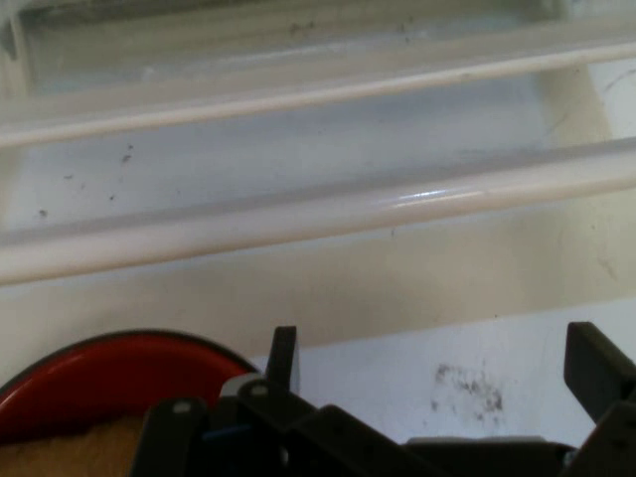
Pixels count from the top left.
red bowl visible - 1
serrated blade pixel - no serrated blade in this image
